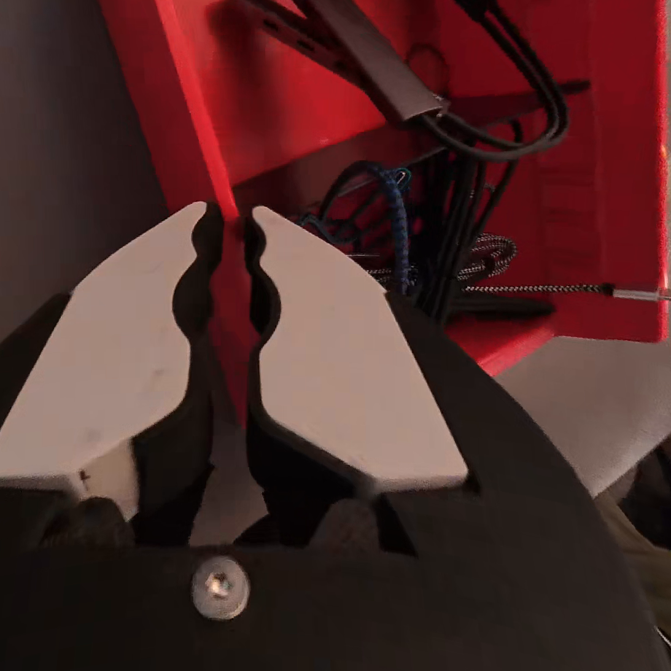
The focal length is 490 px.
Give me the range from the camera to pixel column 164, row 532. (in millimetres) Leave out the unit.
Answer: 269
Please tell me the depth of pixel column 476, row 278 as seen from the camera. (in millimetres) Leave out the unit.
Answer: 285
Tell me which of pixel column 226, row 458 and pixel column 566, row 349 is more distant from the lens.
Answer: pixel column 566, row 349
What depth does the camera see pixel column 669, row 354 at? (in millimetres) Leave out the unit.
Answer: 556
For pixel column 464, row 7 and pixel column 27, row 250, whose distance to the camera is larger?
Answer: pixel column 464, row 7
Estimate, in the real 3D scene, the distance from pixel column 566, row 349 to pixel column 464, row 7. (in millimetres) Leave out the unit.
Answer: 296
